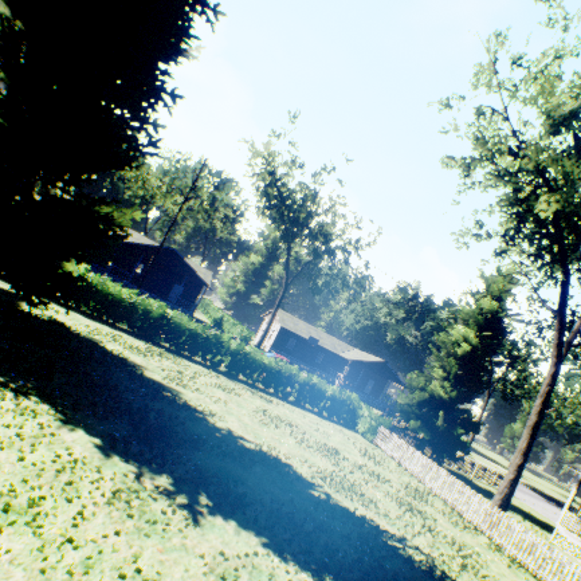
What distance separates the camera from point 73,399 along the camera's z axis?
1155 cm

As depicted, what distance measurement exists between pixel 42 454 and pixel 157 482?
2.20 meters

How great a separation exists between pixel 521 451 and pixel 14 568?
1979 cm

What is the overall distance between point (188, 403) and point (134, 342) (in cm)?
832

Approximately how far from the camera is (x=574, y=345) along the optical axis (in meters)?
19.5

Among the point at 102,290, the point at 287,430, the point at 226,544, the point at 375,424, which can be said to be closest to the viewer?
the point at 226,544

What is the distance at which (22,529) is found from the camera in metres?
6.00

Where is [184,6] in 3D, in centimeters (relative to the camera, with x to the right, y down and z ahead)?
(-385, -1056, 1794)

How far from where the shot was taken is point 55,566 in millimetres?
5500

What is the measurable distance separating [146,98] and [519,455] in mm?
22360

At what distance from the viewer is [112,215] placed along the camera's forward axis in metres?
18.5

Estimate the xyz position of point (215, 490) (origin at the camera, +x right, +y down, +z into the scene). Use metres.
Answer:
(-1.70, 4.63, 9.67)

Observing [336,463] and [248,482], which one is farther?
[336,463]

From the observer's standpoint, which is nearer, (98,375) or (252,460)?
(252,460)

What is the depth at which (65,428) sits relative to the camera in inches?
380

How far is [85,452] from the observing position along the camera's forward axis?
8.94m

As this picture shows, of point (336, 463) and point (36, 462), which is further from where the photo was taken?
point (336, 463)

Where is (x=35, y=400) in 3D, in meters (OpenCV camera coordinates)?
(-5.76, 2.59, 10.28)

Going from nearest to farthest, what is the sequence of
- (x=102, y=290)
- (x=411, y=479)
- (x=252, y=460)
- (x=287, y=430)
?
(x=252, y=460) < (x=287, y=430) < (x=411, y=479) < (x=102, y=290)

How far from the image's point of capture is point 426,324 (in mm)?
76615

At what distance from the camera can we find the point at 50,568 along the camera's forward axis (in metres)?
5.49

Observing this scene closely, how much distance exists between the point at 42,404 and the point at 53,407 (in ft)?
0.74

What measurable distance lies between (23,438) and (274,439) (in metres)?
9.93
